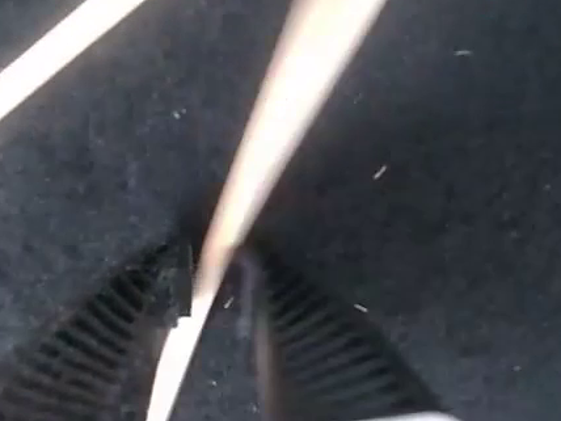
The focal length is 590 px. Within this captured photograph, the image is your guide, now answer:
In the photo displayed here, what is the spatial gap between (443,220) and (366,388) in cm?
4.6

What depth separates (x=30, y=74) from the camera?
0.11 metres

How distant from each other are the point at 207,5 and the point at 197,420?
0.09m

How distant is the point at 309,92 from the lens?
112mm

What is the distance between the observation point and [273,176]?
11.8cm

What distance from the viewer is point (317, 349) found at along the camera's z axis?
0.10 m

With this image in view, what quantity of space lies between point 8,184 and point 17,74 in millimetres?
23

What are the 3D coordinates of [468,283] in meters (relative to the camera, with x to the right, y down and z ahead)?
(0.039, 0.015, 0.130)

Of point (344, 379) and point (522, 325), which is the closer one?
point (344, 379)

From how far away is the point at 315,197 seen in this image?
0.394 ft

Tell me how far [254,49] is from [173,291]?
0.05m

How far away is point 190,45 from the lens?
107 millimetres

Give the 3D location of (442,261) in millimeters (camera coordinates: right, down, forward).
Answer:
(33, 10, 127)

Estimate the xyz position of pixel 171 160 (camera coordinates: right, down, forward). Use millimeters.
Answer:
(-22, -10, 115)

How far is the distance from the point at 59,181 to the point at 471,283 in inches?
3.45

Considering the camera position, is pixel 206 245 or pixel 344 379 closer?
pixel 344 379

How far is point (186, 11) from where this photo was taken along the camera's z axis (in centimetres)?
10.4

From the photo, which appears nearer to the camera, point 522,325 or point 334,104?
point 334,104

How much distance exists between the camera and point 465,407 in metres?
0.14

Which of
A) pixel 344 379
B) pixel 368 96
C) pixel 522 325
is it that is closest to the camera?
pixel 344 379

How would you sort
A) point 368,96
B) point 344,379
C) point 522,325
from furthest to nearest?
point 522,325 > point 368,96 > point 344,379

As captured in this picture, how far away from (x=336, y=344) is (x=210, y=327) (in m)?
0.04

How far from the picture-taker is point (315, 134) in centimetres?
11.5
